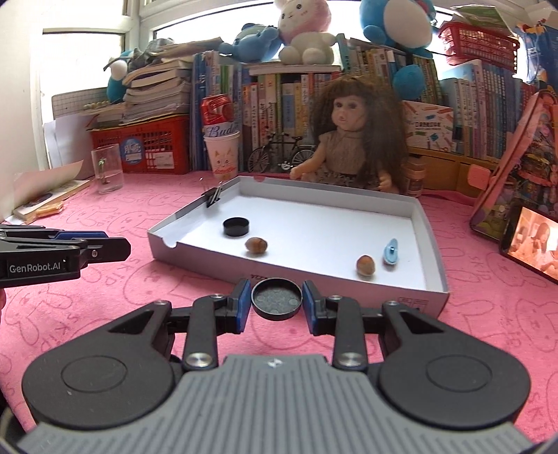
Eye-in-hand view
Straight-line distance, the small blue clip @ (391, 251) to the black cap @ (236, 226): 19.5 centimetres.
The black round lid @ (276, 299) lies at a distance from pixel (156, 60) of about 77.0 centimetres.
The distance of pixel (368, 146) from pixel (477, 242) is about 24.6 centimetres.
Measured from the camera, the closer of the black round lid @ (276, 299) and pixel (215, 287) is the black round lid @ (276, 299).
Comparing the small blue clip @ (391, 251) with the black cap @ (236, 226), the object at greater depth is the black cap.
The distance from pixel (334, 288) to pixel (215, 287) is 11.1 centimetres.
